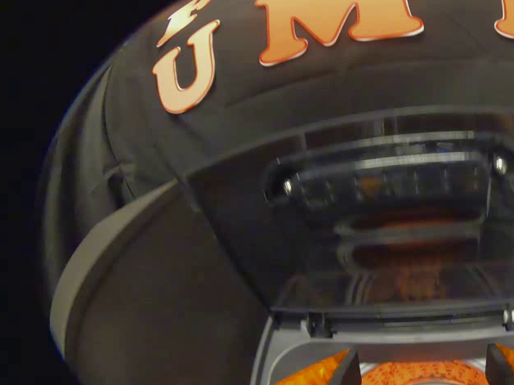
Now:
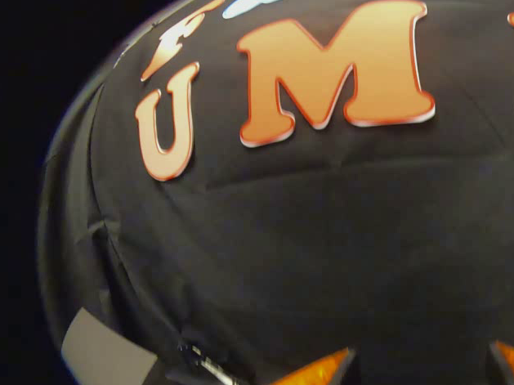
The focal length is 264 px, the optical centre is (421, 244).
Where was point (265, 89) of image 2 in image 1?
[282, 25]
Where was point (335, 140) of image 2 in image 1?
[341, 52]
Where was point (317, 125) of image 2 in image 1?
[327, 43]
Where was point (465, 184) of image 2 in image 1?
[453, 81]
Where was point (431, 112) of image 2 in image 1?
[421, 29]
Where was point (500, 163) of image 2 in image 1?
[483, 66]
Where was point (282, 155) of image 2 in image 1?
[296, 68]
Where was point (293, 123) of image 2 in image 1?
[306, 44]
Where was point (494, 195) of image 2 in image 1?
[480, 90]
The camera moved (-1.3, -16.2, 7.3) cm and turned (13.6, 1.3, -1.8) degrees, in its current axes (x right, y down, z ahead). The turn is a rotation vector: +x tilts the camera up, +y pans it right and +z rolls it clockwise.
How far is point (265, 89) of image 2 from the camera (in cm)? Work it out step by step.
In image 1: (282, 25)
Lens distortion: too large to triangulate
Depth ≈ 34.9 cm
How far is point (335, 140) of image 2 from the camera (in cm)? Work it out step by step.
In image 1: (341, 52)
Lens distortion: too large to triangulate
Depth ≈ 42.8 cm
